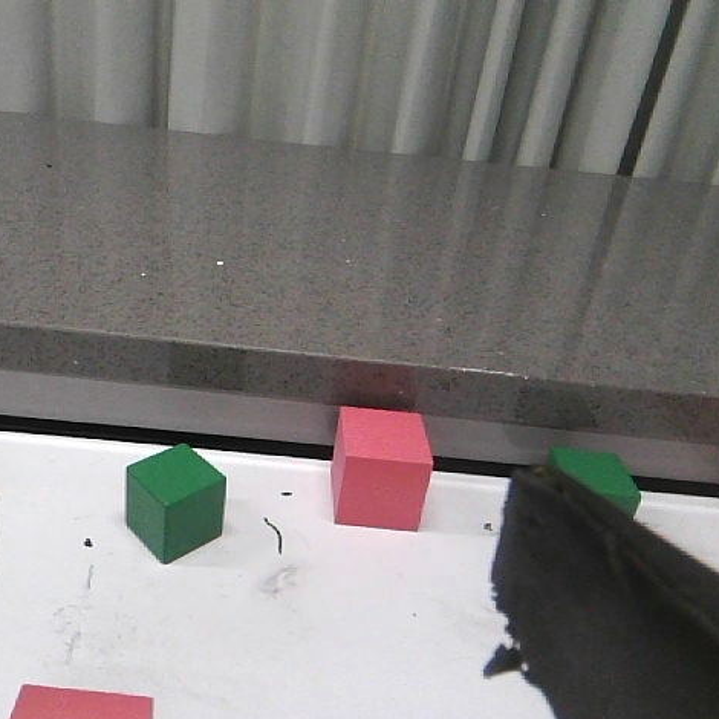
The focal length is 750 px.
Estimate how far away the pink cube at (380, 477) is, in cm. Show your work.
Actual size ≈ 8.3 cm
Opposite edges: (375, 527), (387, 410)
Size in the image = √((387 − 375)² + (527 − 410)²) = 118 px
Depth = focal length × actual size ÷ size in the image = 750 × 8.3 ÷ 118 = 52.8 cm
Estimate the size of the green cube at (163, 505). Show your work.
Actual size ≈ 7.4 cm
Opposite edges: (127, 525), (222, 475)
Size in the image = √((222 − 127)² + (525 − 475)²) = 107 px
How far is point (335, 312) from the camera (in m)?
0.611
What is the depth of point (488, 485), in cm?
58.1
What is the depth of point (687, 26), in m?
1.005
